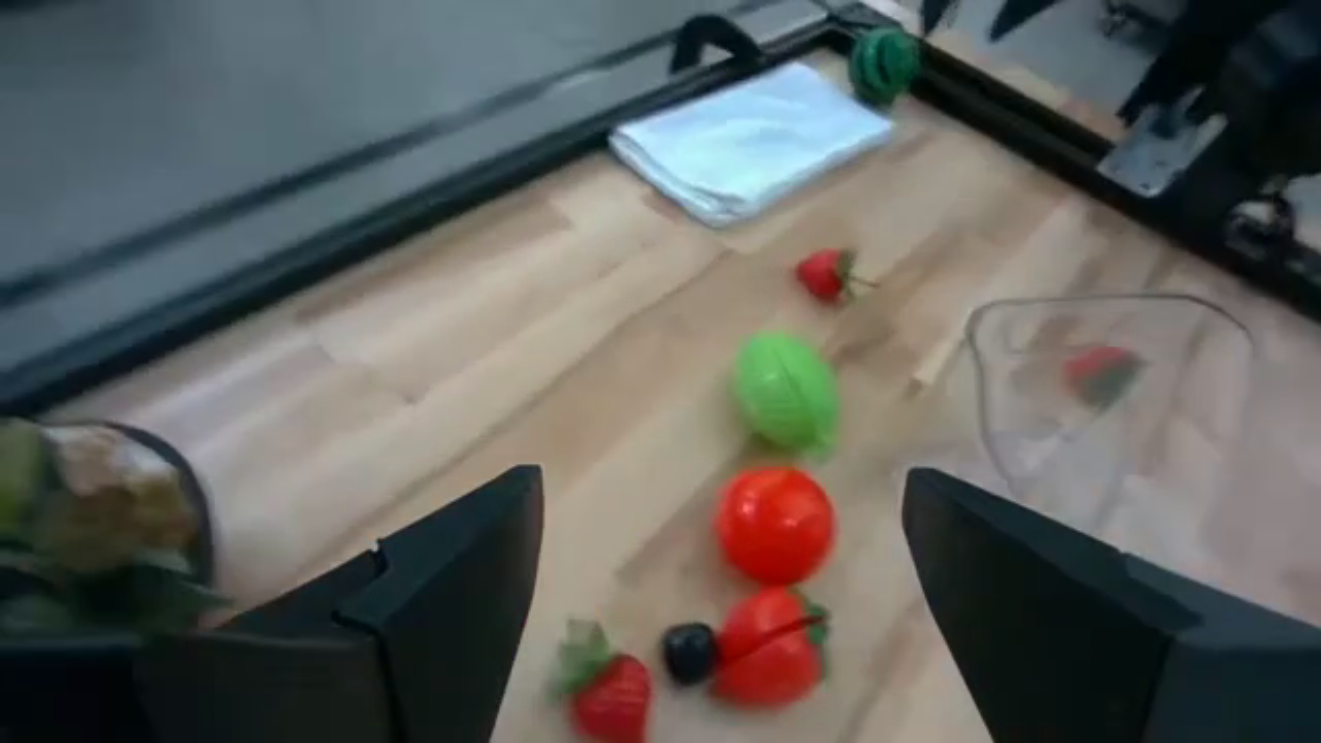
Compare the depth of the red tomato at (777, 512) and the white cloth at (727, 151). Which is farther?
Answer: the white cloth
